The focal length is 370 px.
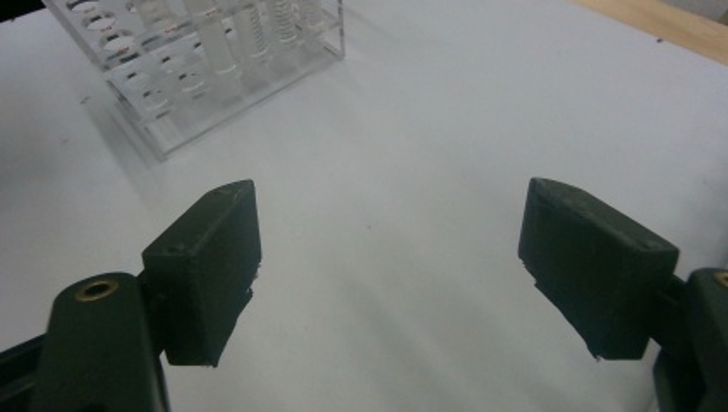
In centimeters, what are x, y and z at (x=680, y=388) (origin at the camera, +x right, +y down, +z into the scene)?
(5.3, 3.1, 6.2)

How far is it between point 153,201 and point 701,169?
0.328m

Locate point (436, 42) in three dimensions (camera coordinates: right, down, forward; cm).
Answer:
(5.9, -13.2, 29.9)

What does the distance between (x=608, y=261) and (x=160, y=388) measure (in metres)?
0.080

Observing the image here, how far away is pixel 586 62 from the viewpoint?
0.920 feet

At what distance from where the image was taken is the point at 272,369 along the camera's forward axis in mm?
167

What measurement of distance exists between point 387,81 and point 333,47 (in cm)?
5.2

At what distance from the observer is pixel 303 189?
0.222 m

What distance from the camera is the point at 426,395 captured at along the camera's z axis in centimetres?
16.0

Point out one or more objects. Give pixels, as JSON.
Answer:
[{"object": "clear rack", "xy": [215, 59]}]

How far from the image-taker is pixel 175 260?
6.7 centimetres

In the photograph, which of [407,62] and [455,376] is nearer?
[455,376]

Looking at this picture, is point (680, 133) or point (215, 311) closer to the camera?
point (215, 311)

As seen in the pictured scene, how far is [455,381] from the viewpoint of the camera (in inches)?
6.40

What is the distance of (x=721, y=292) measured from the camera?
0.062 metres

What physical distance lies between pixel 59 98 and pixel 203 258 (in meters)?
0.293

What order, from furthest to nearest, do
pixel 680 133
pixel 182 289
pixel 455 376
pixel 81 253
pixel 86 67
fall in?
1. pixel 86 67
2. pixel 680 133
3. pixel 81 253
4. pixel 455 376
5. pixel 182 289

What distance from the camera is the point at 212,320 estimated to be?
73 millimetres
